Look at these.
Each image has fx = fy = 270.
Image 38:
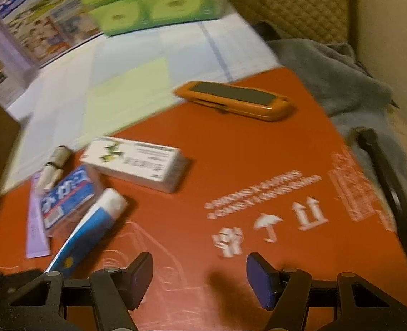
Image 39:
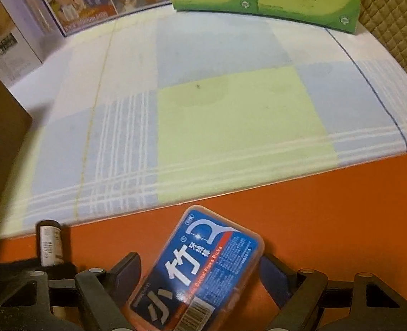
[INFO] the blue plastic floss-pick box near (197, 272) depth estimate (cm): 15
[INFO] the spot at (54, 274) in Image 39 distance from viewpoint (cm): 17
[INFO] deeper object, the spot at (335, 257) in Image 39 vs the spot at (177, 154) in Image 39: spot at (177, 154) in Image 39
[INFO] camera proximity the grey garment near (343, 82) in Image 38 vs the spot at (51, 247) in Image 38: spot at (51, 247) in Image 38
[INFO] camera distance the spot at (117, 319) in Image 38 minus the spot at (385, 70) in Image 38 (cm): -60
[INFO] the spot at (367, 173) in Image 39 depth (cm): 19
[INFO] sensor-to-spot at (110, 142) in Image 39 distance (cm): 25
